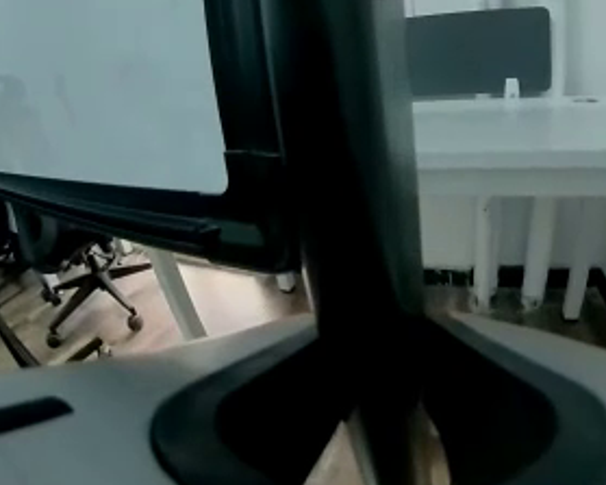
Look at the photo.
From the surface at column 476, row 288, how far is the surface at column 602, row 140 in mm? 1064 millimetres
How far does the surface at column 602, row 140 lie from the point of view of this shot in mm? 347 millimetres
Please estimate how far the surface at column 511, row 285 lies from the surface at column 439, row 1. (Unit: mm) 1229 millimetres
Say the depth of the surface at column 452, row 264. (Unit: mm) 1388 millimetres
i need the depth for the surface at column 546, row 264
(Unit: mm) 1104 millimetres
How much distance separates the camera from the surface at column 439, row 1 in mm? 818 millimetres
Depth-wise, the surface at column 511, row 285 or the surface at column 183, row 305: which comes first? The surface at column 183, row 305
Could you estimate how far the surface at column 476, row 288 is from the camera in mm? 1308 millimetres
